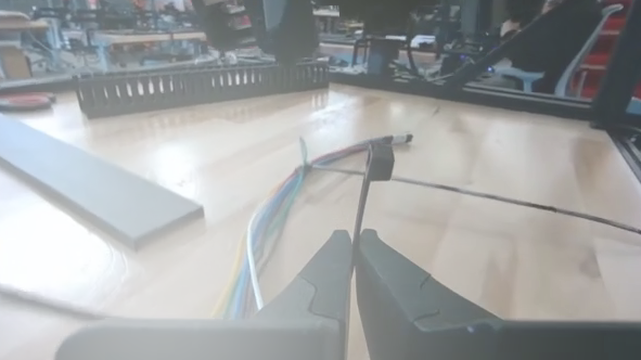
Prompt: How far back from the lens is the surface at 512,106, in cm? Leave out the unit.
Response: 57.7

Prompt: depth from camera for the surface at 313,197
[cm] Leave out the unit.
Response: 27.1

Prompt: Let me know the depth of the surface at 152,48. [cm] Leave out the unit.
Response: 362.1

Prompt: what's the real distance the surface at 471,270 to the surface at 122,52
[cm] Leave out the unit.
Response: 409.4

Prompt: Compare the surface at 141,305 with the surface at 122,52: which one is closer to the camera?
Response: surface at 141,305

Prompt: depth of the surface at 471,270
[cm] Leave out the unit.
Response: 20.1

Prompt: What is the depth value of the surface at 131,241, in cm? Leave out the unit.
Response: 19.7

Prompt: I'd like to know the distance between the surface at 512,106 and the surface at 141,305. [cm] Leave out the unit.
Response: 60.1

